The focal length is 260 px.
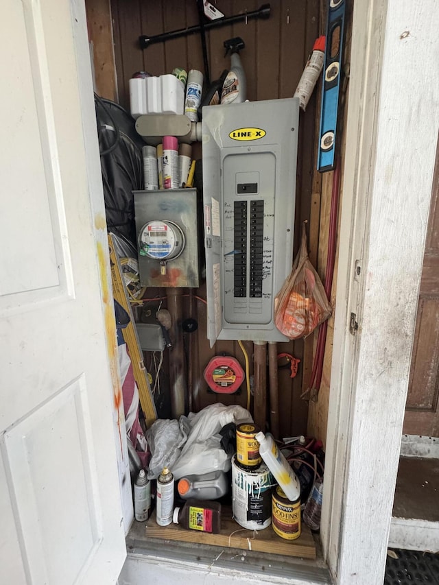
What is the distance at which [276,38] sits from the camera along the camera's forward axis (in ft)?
4.00

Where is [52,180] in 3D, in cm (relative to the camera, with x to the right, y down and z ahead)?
(-40, -27, 62)

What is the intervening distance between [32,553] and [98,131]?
1.41 metres

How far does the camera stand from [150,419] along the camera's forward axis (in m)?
1.38

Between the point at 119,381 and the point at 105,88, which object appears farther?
the point at 105,88

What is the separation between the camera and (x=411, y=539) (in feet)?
3.51

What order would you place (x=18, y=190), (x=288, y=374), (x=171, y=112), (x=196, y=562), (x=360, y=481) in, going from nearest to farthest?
(x=18, y=190)
(x=360, y=481)
(x=196, y=562)
(x=171, y=112)
(x=288, y=374)

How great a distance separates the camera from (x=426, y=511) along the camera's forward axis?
3.54ft

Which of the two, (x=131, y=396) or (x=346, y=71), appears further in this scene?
(x=131, y=396)

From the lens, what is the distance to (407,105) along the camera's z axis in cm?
60

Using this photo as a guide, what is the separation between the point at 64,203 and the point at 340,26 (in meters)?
1.10

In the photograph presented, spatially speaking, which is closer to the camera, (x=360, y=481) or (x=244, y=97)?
(x=360, y=481)

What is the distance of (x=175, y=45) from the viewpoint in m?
1.28

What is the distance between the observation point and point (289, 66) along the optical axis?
123 cm

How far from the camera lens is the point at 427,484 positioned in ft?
3.90

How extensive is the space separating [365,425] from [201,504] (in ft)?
2.48

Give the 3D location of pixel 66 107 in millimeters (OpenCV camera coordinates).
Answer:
(-388, -471, 658)

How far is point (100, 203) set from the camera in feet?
2.84

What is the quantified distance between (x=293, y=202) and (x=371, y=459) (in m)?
0.99

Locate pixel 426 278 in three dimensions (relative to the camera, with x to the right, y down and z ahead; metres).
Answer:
(0.95, -0.06, 1.18)

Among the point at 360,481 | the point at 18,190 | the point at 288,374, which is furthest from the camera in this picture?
the point at 288,374

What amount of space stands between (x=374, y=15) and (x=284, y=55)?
0.75 m

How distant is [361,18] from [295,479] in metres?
1.49
